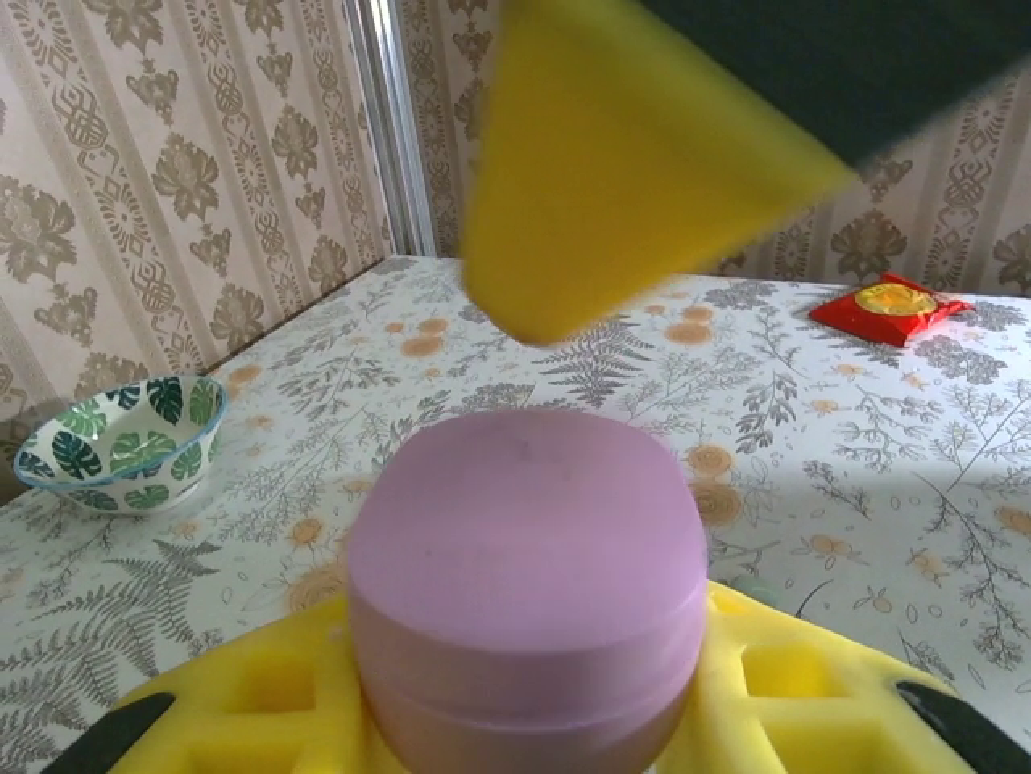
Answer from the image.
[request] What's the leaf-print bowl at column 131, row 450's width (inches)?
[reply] I'd estimate 4.7 inches.
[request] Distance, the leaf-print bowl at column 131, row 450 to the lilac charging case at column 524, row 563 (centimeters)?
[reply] The distance is about 47.6 centimeters.
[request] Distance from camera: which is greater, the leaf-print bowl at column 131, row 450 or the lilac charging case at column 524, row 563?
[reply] The leaf-print bowl, I'd say.
